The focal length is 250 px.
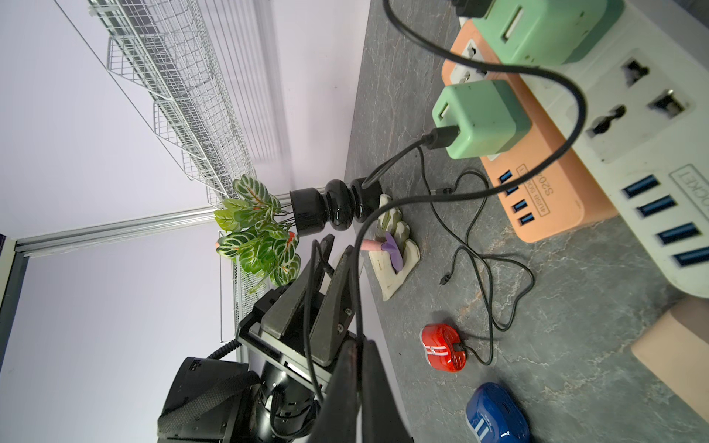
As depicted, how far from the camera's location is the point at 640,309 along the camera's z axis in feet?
0.471

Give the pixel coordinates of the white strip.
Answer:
[652, 133]

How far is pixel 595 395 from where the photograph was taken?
17.6 centimetres

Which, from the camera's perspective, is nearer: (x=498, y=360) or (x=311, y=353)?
(x=311, y=353)

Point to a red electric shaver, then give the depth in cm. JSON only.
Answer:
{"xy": [443, 347], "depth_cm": 31.5}

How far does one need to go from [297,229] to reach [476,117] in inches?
15.25

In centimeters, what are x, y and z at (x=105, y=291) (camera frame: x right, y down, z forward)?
(-72.0, 20.5, 71.2)

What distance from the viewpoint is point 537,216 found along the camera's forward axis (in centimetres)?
16.2

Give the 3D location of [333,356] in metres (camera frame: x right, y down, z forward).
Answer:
(-0.016, 0.090, 0.170)

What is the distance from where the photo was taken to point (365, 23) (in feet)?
1.595

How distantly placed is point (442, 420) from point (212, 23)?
747 mm

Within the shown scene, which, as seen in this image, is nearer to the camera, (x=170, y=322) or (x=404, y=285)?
(x=404, y=285)

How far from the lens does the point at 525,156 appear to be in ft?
0.532

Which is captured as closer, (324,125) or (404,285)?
(404,285)

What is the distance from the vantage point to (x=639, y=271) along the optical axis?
141 mm

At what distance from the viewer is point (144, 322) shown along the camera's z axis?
68.9 centimetres

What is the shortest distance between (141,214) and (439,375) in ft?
2.983

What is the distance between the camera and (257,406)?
7.76 inches

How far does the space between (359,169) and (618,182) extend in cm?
53.8
